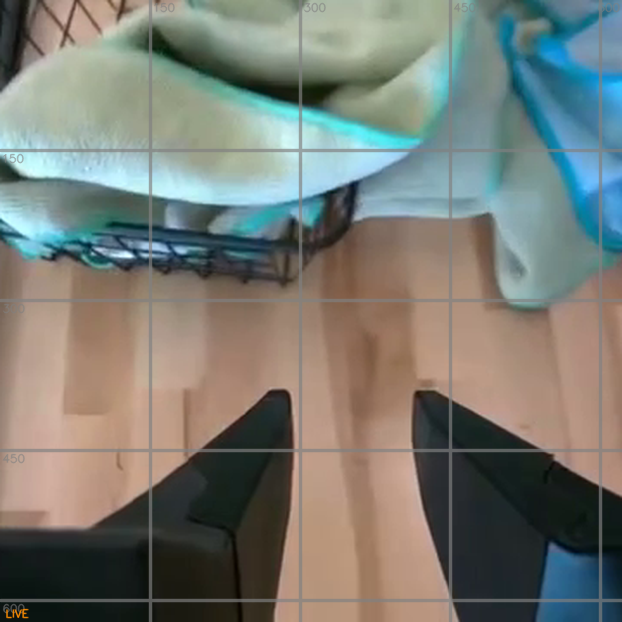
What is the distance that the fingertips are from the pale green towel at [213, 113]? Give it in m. 0.163 m.
